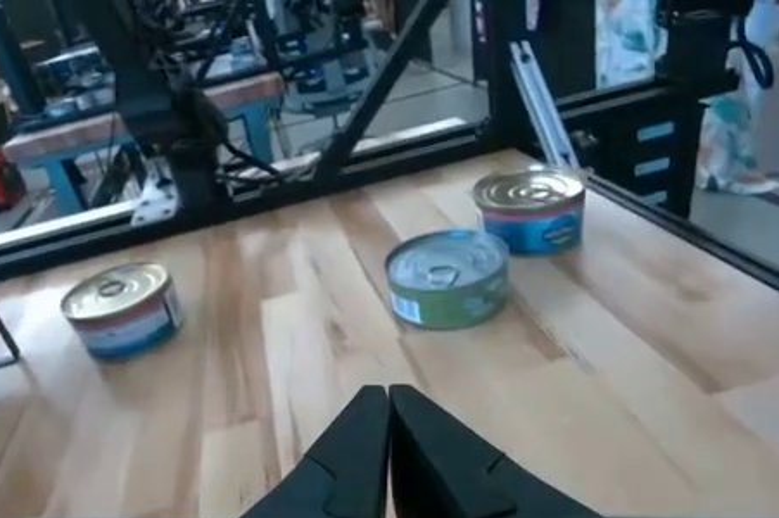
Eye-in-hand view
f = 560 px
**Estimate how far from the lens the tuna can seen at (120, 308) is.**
Somewhere near 40.9 cm.

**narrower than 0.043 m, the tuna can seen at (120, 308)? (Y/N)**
N

